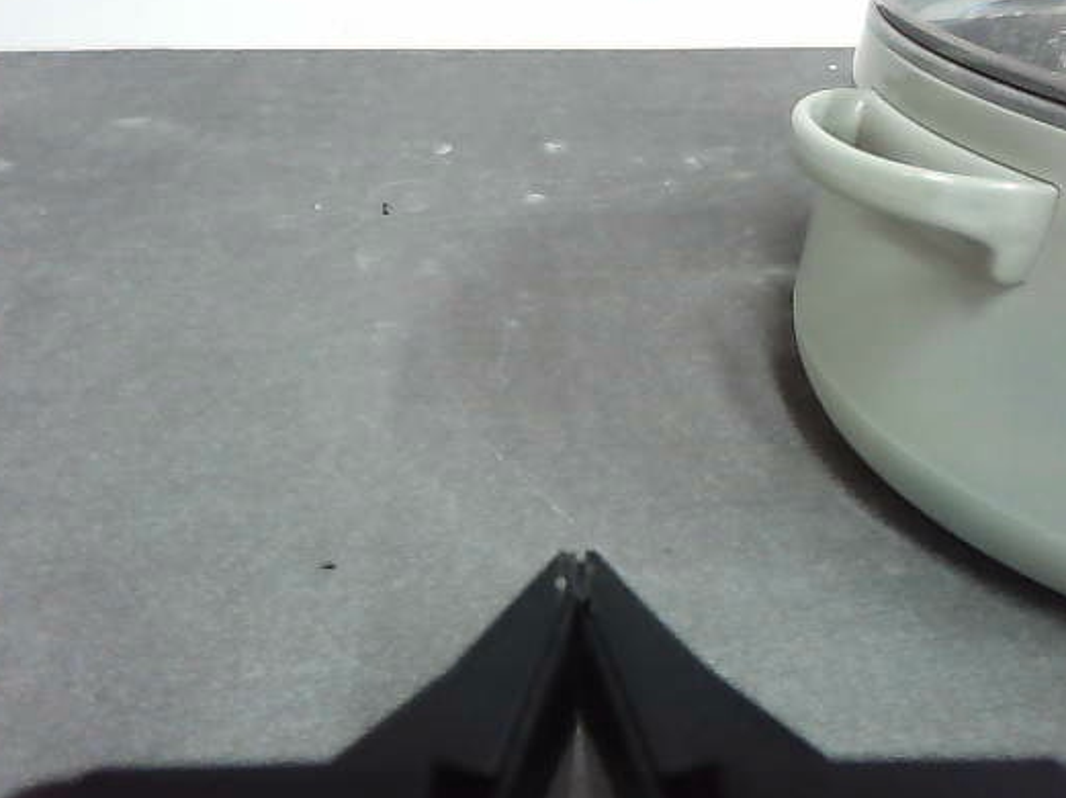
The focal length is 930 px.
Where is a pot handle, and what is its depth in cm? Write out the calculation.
Location: (985, 201)
Opposite edges: (792, 112), (1041, 242)
Size in the image = sqrt((1041 - 792)^2 + (242 - 112)^2) = 281 px
True size: about 6.7 cm
Depth = focal length * true size / size in the image = 930 * 6.7 / 281 = 22.2 cm
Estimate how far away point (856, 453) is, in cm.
31.8
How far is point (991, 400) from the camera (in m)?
0.23
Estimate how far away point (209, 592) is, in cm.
26.2
